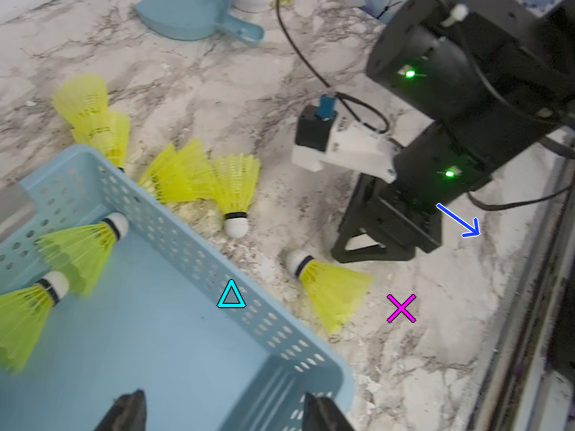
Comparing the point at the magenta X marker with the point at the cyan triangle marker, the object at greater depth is the point at the magenta X marker.
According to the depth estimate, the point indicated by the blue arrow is 47.0 cm from the camera.
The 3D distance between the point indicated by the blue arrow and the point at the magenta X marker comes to 14.7 cm.
